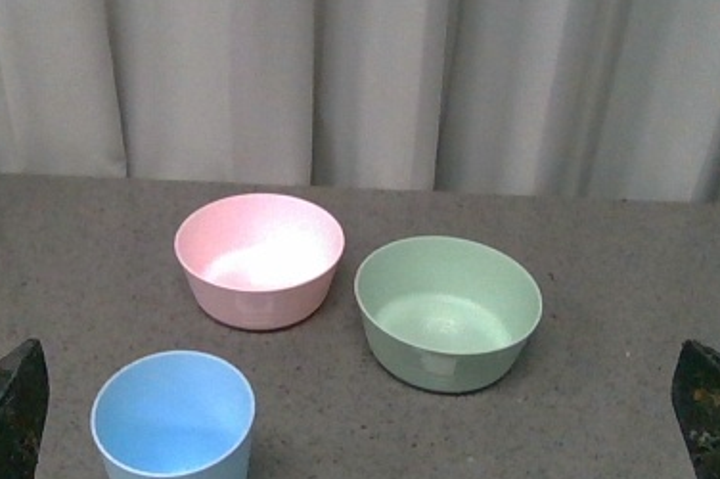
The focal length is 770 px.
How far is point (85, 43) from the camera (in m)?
0.642
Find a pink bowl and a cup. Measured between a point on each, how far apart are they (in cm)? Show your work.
Pink bowl: at (257, 255), depth: about 59.9 cm
Cup: at (173, 414), depth: about 40.7 cm
Offset across the image: about 7.9 cm
Depth offset = 59.9 - 40.7 = 19.2 cm
Distance = sqrt(offset across the image^2 + depth offset^2) = sqrt(7.9^2 + 19.2^2) = 20.8 cm
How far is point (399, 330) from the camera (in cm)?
52.5
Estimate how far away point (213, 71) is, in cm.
65.7
